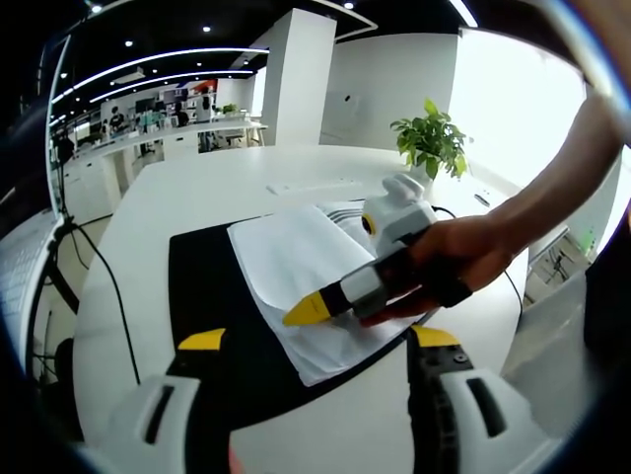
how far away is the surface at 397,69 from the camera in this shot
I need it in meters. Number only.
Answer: 2.080
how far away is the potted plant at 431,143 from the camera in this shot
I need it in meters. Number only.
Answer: 0.735
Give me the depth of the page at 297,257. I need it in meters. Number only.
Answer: 0.307
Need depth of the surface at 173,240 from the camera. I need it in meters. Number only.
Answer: 0.301
